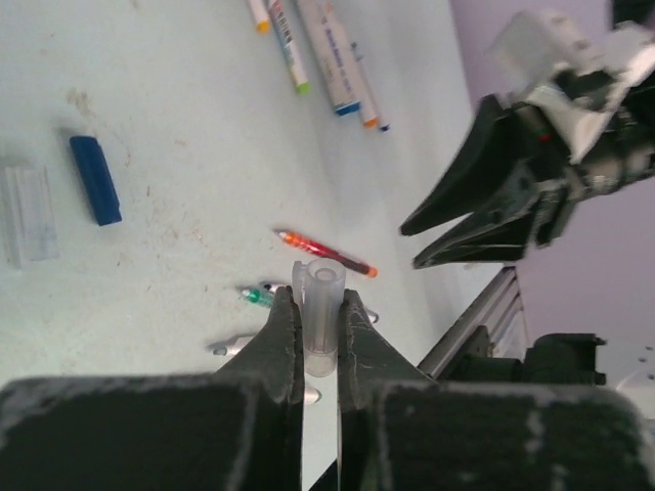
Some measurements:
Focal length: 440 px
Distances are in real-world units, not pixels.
| pixel (393, 150) to pixel (119, 229) straight line | 30.9 cm |
| pixel (188, 92) to pixel (641, 152) straight line | 27.2 cm |
| pixel (317, 147) depth (from camera) | 35.5 cm |
| distance camera to pixel (393, 150) | 45.8 cm |
| pixel (188, 92) depth value | 26.1 cm |
| closer: pixel (641, 152) or pixel (119, 229) | pixel (119, 229) |
| pixel (578, 124) depth | 22.8 cm |
